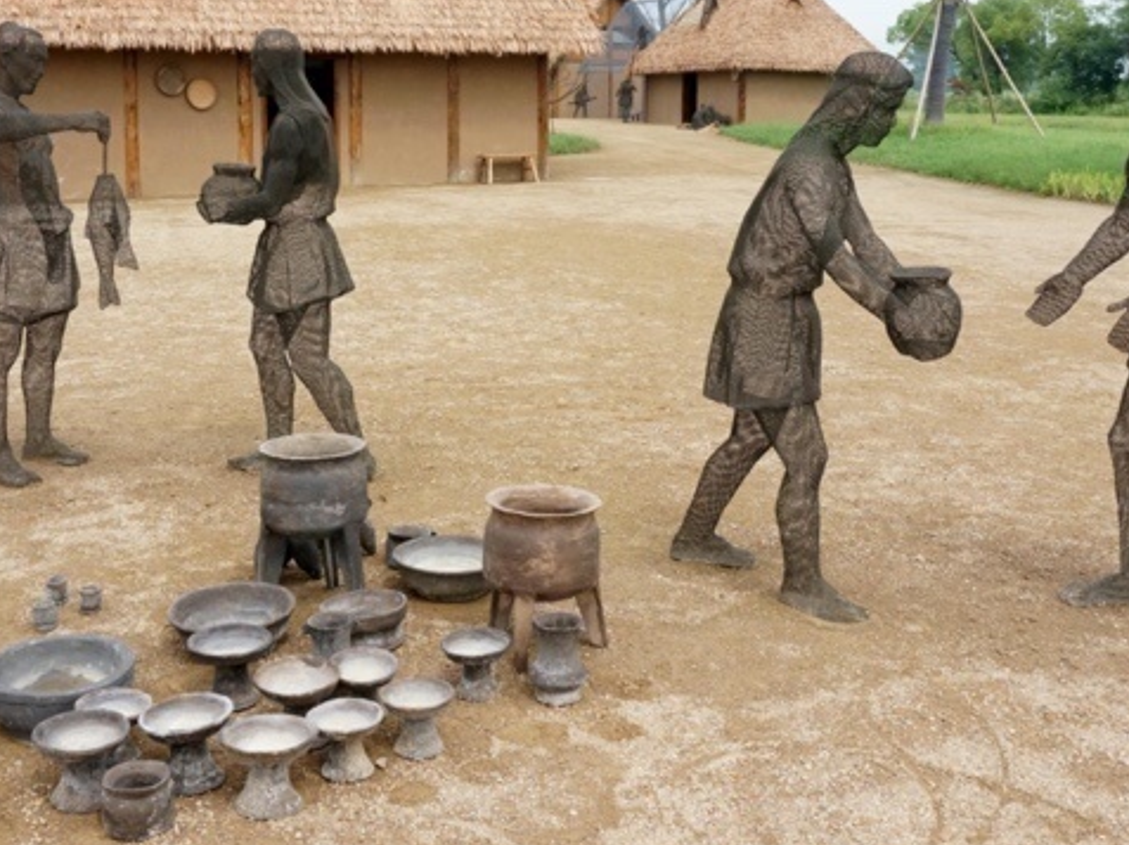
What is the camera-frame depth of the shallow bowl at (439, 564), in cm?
444.9
